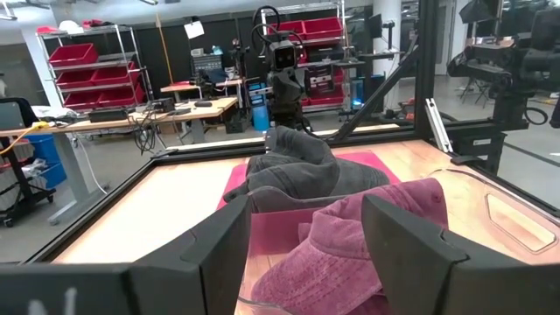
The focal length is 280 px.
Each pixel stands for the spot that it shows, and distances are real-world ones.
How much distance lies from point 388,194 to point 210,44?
422.6 centimetres

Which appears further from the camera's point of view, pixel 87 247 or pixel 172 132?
pixel 172 132

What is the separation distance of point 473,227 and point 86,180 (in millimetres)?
3420

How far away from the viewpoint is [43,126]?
1.97 m

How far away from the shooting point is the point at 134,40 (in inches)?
155.14

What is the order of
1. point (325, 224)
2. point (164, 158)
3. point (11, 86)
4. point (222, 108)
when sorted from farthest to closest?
point (11, 86) > point (222, 108) > point (164, 158) > point (325, 224)

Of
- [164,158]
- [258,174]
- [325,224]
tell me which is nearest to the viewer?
[325,224]

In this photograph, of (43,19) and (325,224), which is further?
(43,19)

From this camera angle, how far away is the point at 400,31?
11.060 ft

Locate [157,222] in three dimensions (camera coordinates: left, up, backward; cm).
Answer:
(22.0, -11.0, -49.9)

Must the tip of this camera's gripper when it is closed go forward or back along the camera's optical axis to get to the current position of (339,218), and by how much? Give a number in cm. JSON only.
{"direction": "forward", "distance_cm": 13.9}

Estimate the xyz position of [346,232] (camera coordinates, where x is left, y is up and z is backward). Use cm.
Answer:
(-5.4, -6.0, -23.8)

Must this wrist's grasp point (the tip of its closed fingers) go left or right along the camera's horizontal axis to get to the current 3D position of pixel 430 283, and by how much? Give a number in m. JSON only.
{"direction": "right", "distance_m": 0.024}

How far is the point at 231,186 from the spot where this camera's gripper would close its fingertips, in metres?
0.36

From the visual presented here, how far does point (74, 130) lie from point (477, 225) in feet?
7.74

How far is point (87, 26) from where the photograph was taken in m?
3.89

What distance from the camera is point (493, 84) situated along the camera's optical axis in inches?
30.55

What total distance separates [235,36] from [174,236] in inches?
157.71

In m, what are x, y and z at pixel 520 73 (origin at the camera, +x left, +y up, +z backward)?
(-0.599, 0.218, -0.706)

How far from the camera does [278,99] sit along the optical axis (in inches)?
21.86

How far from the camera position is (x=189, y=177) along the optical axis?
2.239 feet

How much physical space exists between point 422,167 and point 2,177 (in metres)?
3.31

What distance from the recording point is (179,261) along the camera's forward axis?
6.0 centimetres

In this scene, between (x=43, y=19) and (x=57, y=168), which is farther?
(x=43, y=19)

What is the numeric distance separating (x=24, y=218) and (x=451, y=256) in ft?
11.22

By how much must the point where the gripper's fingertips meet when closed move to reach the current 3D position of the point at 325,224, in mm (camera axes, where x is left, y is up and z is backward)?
(-28, -37, -137)

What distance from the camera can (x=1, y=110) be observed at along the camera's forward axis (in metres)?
1.98
